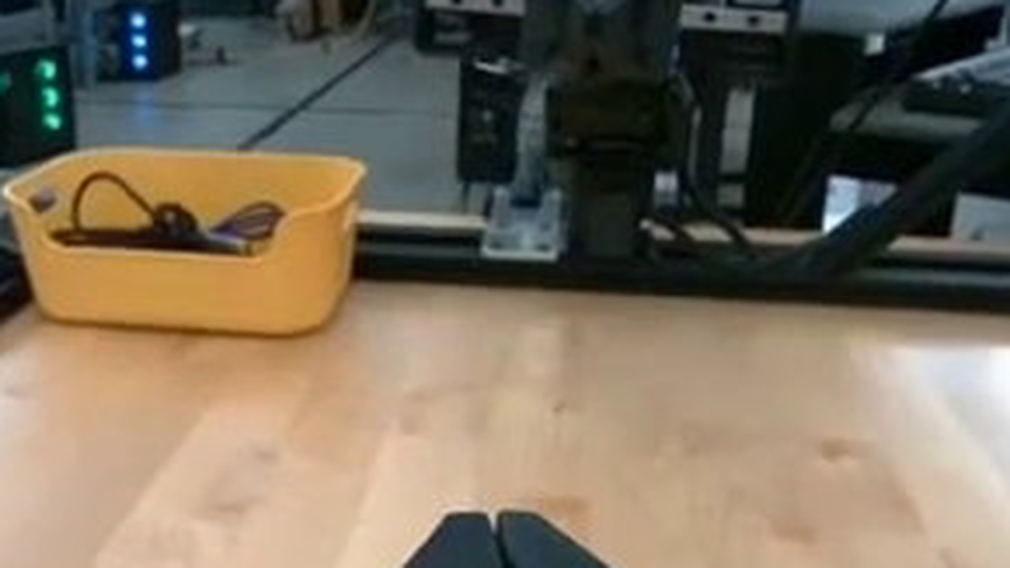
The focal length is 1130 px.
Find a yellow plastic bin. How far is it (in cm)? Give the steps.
Pixel: (262, 294)
Endpoints: (20, 233), (354, 247)
Size in pixels = sqrt((354 - 20)**2 + (247 - 233)**2) = 334 px
Real size ~ 19.5 cm
Depth = focal length * real size / size in pixels = 1130 * 19.5 / 334 = 66.0 cm
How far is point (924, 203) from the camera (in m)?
0.692
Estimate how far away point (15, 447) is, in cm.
53.0
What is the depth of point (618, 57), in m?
0.513
